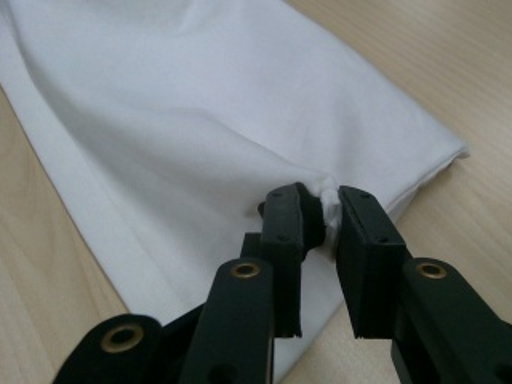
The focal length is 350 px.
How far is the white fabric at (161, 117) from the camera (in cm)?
20.1
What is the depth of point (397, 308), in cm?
7.5
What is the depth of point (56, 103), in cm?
19.3
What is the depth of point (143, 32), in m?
0.23
